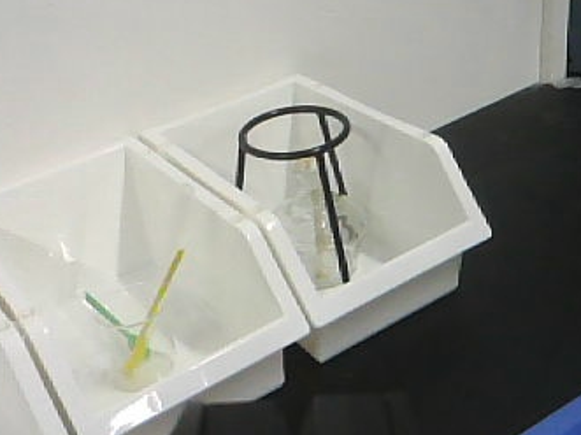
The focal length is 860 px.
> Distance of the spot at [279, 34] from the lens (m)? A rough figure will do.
0.73 metres
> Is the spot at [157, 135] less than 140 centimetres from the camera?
yes
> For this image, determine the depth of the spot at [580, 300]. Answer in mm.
618 millimetres
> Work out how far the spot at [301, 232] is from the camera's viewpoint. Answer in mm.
627 millimetres
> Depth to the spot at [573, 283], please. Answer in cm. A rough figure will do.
64 centimetres
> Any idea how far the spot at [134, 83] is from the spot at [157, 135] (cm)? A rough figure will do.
4 centimetres
